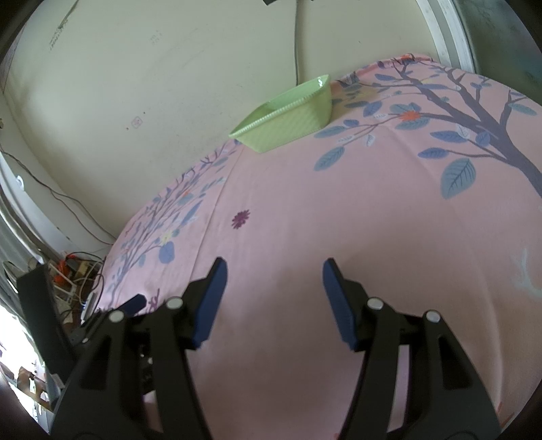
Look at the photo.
Looking at this photo, what's the depth of pixel 134,321? Tell me briefly.
Answer: Depth: 6.6 centimetres.
How far into the scene is pixel 155,61, counting from the camera? Tell me briefly.
Answer: Estimated at 32.2 centimetres.
Along the viewing direction, how far away is pixel 210,141? Answer in a sentence.
Answer: It's about 48.2 centimetres away.
Tell me how far into the scene pixel 294,155 sits, measured from the camera. Tell me briefly.
Answer: Roughly 26.0 centimetres from the viewpoint.
Depth of pixel 143,166 from the viewer? Tell me briefly.
Answer: Around 51.8 centimetres.
As seen in the photo, which lies farther from the camera: pixel 257,156 or pixel 325,159? Answer in a sentence.
Answer: Pixel 257,156 is farther.
